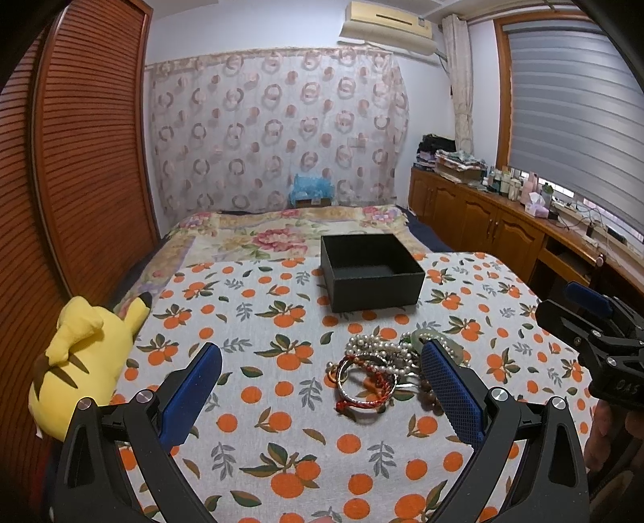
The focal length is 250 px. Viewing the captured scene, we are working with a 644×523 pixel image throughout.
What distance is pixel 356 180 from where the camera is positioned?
2.133m

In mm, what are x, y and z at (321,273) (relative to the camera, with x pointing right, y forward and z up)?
(0, 414, 0)

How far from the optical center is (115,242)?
2.502 ft

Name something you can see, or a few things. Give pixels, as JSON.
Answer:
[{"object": "red bracelet", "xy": [364, 386]}]

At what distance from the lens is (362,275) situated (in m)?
0.409

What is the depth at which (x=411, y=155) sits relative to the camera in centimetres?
210.1

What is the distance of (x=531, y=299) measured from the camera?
34.6 centimetres

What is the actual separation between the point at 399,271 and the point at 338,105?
1.999 metres

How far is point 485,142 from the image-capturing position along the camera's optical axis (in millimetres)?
1571

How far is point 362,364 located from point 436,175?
206.9cm

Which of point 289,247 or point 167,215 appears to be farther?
point 167,215

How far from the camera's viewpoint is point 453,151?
5.984 ft

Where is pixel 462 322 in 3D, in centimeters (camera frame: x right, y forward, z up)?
(20.3, 31.2, -7.0)

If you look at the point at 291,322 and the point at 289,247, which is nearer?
the point at 291,322

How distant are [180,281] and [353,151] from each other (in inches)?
79.87

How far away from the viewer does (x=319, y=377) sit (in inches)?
9.74

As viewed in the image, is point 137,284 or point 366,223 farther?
point 366,223

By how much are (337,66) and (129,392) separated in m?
2.382
